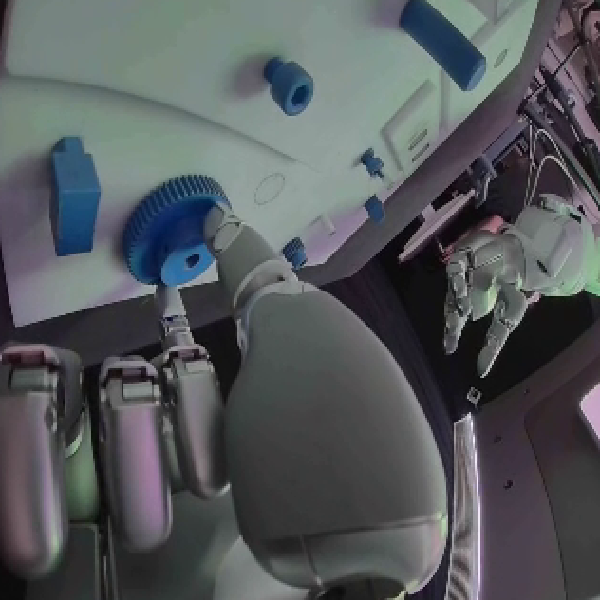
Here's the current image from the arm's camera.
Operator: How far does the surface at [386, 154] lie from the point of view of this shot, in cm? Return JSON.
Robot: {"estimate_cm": 23.6}
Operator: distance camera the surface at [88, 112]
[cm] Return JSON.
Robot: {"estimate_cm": 5.4}
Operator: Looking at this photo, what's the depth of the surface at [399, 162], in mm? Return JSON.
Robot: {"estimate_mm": 256}
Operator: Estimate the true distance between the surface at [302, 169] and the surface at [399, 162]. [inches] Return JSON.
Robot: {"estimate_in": 5.7}
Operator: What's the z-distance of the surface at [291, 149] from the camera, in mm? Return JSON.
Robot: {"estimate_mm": 121}
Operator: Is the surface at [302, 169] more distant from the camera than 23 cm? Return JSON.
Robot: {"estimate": false}
